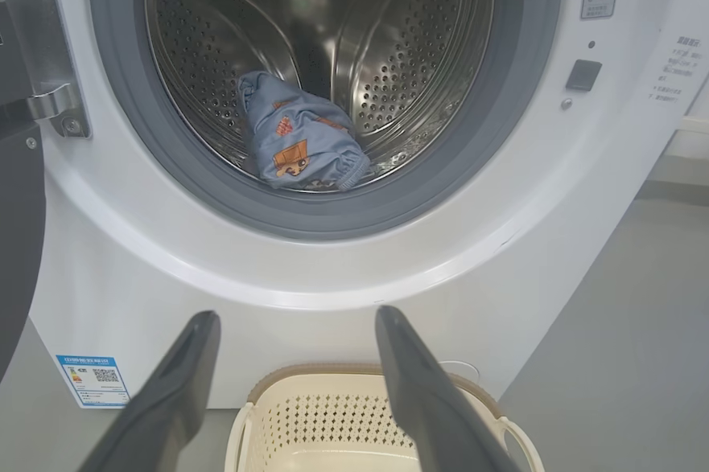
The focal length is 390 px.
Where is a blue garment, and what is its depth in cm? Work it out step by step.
Position in the image: (306, 152)
Edge pixels: (250, 140), (350, 120)
Apparent span = sqrt((350 - 250)**2 + (140 - 120)**2) = 102 px
True span ~ 11.0 cm
Depth = focal length * true span / apparent span = 390 * 11.0 / 102 = 42.1 cm
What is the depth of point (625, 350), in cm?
64.7
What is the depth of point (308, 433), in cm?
48.0
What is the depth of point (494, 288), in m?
0.40
